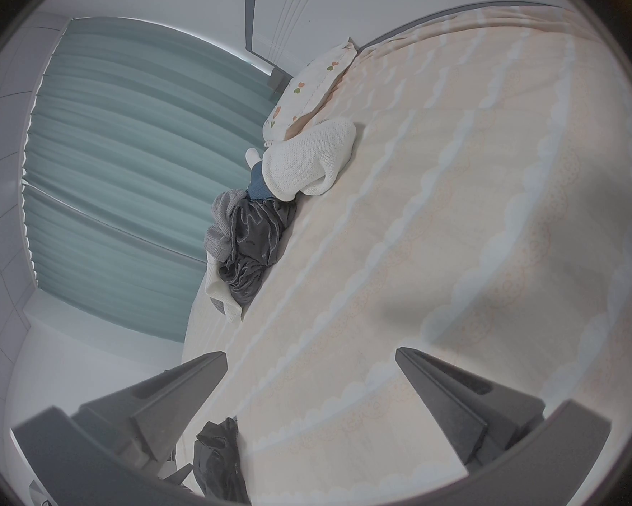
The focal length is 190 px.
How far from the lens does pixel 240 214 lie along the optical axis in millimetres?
300

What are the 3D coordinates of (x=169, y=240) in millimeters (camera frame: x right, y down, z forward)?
(-1367, -134, 1442)

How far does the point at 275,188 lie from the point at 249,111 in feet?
4.589

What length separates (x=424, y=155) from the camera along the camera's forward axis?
15.3 cm

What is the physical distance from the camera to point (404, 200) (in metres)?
0.156

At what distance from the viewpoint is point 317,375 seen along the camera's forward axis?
0.516ft

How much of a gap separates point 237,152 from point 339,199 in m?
1.426

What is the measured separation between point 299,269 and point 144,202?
5.808 ft

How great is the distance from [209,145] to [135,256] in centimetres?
131.4

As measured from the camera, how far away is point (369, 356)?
0.128 meters

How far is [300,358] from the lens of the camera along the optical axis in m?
0.184

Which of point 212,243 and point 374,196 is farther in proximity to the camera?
point 212,243

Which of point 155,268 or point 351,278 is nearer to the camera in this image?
point 351,278

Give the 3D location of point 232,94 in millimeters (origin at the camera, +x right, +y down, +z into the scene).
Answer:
(-593, -1172, 1047)

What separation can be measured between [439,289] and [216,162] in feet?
5.320

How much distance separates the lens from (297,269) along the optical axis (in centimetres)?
25.7

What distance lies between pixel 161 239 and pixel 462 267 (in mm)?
2017

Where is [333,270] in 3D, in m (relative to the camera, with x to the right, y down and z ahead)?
(0.019, 0.019, 0.198)

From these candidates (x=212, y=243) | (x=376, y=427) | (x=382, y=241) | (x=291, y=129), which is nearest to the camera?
(x=376, y=427)

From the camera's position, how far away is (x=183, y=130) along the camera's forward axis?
1.040 metres

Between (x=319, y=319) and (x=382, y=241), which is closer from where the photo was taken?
(x=382, y=241)

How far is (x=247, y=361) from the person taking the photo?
0.274m

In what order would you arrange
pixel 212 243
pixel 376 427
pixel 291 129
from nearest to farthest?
pixel 376 427, pixel 212 243, pixel 291 129
